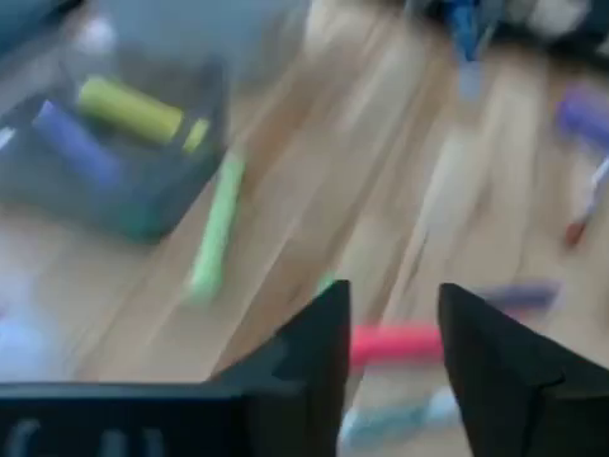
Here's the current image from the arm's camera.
If you faced the camera, which of your ears, left or right, would be nearer to the yellow marker seen at (111, 100)?
Answer: right
If a card slides sideways across the lens and the purple marker seen at (67, 137) is still visible after the green marker seen at (206, 271) is hidden, which side did the card come from, right or left?
Answer: right
If a robot used the green marker seen at (206, 271)'s position as its estimate of where the yellow marker seen at (111, 100) is, which way would that estimate be off in the image, left or right?
Answer: right
Relative to the purple marker seen at (67, 137), is steering to the right a move away from or toward it?
Answer: away from
If pixel rows were numbered from the bottom of the photo upward, which of the yellow marker seen at (111, 100) or the green marker seen at (206, 271) would sit on a lower-numbered row?
Answer: the green marker
